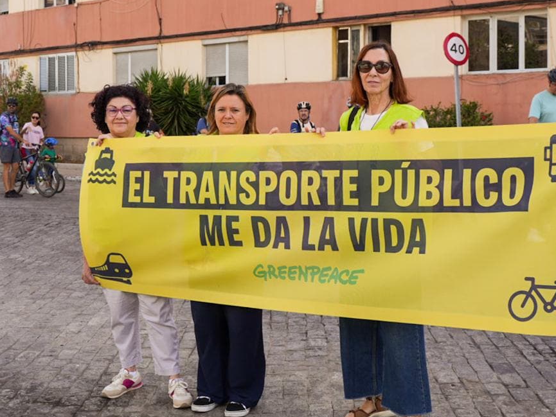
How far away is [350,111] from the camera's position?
4.63 metres

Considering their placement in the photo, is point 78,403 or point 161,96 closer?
point 78,403

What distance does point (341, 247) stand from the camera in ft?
14.8

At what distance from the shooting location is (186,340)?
21.1 ft

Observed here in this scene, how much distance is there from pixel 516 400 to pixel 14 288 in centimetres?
523

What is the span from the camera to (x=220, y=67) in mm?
24437

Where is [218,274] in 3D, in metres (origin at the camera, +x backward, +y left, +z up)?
(-4.84, 0.33, -0.37)

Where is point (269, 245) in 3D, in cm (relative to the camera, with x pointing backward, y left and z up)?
(-473, 5, -20)

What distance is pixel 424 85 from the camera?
20.3 m

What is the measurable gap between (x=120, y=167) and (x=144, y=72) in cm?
2029

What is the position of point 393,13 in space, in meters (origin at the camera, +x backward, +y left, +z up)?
(-20.59, -2.79, 4.73)

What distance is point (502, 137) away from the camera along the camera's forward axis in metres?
4.21

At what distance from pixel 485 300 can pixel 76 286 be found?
5.24 m

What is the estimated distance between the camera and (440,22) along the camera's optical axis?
19.9 m

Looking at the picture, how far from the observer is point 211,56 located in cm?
2460

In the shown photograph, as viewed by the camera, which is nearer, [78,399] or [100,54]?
[78,399]

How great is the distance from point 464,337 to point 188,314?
236 centimetres

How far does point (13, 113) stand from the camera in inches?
695

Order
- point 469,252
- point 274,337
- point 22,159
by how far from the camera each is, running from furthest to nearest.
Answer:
point 22,159 > point 274,337 > point 469,252

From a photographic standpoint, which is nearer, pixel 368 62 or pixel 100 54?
pixel 368 62

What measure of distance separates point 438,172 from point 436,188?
81 millimetres

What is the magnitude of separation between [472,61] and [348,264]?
16.2m

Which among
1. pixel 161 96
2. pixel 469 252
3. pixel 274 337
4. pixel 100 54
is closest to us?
pixel 469 252
